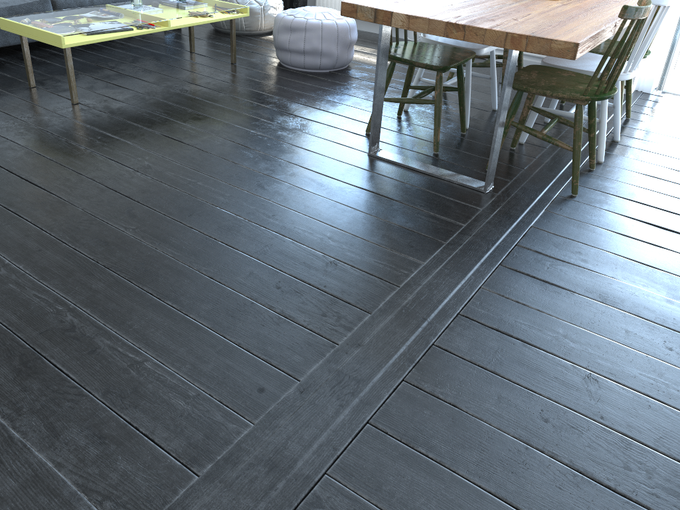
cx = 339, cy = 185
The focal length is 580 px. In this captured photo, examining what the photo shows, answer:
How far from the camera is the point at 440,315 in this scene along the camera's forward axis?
1786 millimetres

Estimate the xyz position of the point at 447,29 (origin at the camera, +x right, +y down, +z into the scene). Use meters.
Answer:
(0.42, -0.61, 2.30)

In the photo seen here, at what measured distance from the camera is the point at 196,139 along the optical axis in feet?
9.51

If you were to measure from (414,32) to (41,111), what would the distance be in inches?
80.1

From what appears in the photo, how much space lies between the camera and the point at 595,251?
7.14 ft

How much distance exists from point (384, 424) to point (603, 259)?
1.15 metres

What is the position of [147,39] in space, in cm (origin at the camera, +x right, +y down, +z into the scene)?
(-154, -117, 468)

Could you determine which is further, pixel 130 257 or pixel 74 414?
pixel 130 257

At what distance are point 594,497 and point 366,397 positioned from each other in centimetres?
54

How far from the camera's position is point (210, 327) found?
168cm

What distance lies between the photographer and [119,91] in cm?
349

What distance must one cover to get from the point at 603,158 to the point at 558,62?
1.75ft

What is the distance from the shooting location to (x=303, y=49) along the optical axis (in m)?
4.01

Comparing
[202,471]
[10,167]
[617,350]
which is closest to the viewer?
[202,471]

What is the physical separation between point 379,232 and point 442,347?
631mm

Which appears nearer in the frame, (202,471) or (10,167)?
(202,471)

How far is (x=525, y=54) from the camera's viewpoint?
179 inches

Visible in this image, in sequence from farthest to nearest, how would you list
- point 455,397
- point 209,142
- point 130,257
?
point 209,142 → point 130,257 → point 455,397

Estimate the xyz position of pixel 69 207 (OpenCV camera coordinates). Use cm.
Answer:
(-104, 9, 224)

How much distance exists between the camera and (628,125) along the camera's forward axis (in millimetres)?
3479

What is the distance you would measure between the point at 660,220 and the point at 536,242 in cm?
63

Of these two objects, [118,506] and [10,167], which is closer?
[118,506]

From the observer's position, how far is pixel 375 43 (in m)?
5.03
